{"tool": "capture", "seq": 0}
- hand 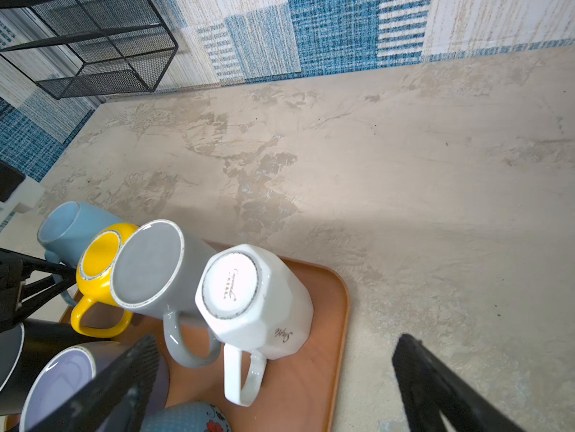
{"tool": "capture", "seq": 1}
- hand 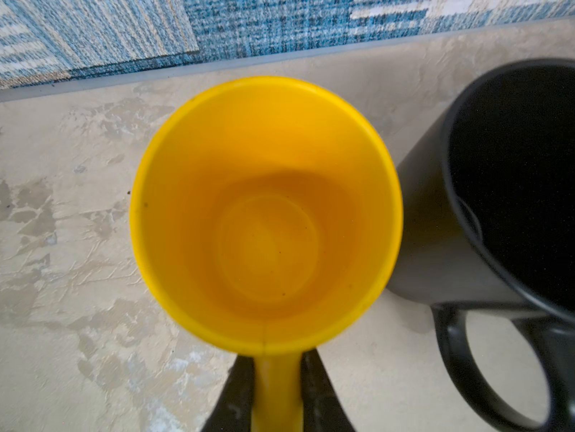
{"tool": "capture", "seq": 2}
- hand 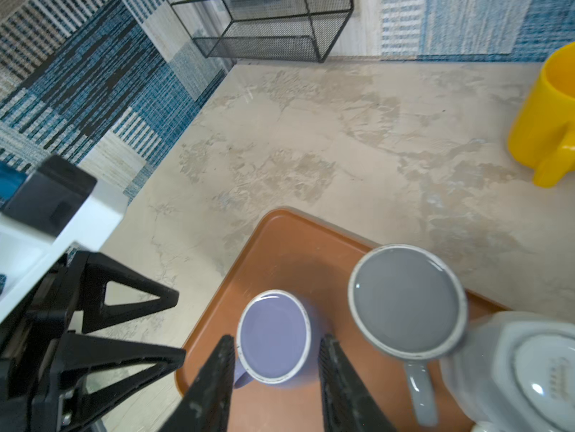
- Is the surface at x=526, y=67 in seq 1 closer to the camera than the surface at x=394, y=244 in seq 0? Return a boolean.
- True
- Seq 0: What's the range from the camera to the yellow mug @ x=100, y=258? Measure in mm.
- 241mm
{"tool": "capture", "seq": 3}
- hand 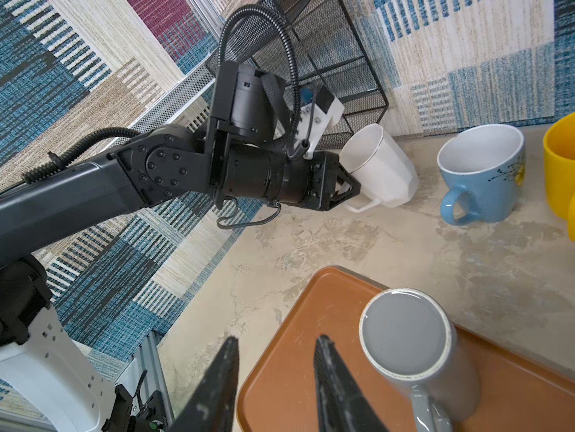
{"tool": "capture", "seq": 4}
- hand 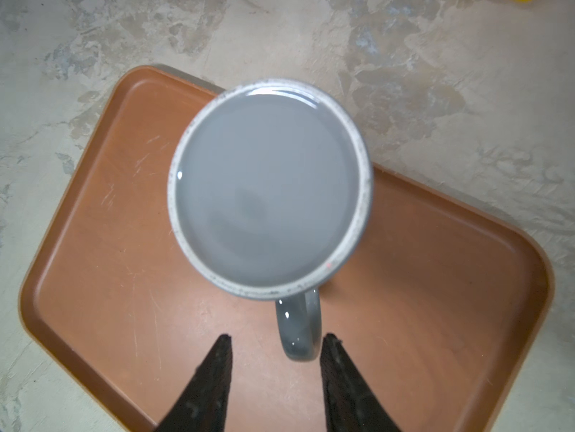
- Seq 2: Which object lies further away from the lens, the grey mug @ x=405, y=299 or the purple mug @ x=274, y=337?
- The purple mug
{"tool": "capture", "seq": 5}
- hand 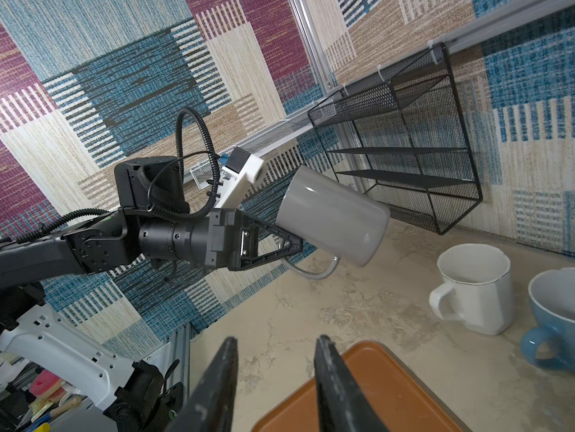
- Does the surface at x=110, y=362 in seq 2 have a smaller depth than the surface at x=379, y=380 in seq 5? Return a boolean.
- True
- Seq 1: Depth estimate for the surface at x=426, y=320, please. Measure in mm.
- 157mm
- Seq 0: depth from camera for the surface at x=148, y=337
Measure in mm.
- 85mm
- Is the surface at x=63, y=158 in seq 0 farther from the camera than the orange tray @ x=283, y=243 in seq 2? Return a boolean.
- True
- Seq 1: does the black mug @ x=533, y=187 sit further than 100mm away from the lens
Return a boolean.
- True
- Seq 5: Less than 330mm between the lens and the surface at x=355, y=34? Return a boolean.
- False
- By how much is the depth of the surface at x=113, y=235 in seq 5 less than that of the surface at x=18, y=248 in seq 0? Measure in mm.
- 170mm
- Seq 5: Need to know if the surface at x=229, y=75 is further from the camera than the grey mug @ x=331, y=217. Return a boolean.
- True
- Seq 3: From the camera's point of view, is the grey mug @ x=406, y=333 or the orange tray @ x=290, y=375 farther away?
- The orange tray
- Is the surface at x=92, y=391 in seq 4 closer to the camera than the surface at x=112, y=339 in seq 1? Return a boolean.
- False
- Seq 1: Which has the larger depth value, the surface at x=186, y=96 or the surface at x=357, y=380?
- The surface at x=186, y=96
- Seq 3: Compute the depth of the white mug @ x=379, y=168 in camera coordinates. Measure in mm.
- 340mm
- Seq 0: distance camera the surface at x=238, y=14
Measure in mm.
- 430mm
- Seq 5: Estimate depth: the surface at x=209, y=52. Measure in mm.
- 654mm
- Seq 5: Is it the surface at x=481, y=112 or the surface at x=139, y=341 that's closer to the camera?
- The surface at x=481, y=112
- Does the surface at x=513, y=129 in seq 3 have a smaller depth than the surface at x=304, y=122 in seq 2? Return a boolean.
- True
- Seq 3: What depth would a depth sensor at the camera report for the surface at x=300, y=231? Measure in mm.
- 583mm
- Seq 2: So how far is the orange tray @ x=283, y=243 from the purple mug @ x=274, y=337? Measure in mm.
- 152mm
